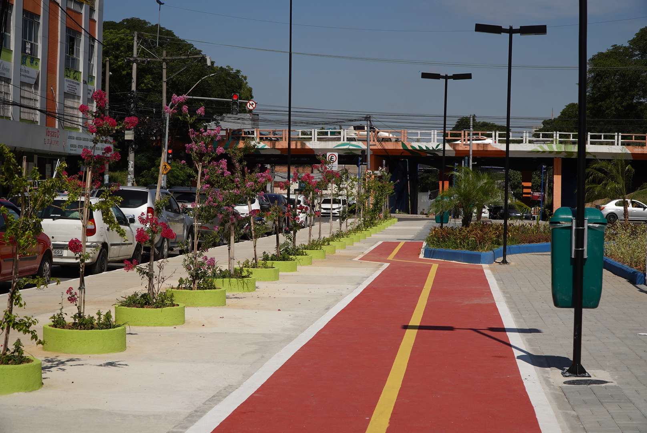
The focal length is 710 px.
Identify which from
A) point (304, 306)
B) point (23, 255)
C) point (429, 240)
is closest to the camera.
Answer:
point (23, 255)

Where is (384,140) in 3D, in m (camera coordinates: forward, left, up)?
(57.16, -4.90, 6.10)

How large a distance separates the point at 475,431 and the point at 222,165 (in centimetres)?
799

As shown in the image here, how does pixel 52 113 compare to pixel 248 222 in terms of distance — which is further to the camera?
pixel 52 113

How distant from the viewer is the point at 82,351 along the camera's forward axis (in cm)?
740

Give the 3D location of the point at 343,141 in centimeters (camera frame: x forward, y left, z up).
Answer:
(5722, -163, 607)

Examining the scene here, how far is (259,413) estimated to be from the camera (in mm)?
5555

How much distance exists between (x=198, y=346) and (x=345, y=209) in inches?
898

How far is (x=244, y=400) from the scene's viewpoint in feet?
19.5

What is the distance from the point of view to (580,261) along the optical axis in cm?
697

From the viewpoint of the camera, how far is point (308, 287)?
45.2 feet

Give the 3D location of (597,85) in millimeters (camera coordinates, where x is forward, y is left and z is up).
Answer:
(69625, -26925, 12862)

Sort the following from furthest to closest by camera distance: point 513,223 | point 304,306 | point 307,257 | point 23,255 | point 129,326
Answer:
point 513,223 > point 307,257 > point 304,306 > point 129,326 > point 23,255

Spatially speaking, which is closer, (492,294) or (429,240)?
(492,294)

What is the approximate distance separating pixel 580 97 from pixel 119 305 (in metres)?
6.28

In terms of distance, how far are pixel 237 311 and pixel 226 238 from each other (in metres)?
3.02

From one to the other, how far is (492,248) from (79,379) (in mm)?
16572

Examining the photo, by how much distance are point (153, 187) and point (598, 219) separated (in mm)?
17049

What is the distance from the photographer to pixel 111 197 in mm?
7445

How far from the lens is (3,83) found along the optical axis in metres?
32.0

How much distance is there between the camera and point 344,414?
220 inches

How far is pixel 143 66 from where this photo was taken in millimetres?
58156

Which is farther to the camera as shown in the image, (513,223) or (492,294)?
(513,223)
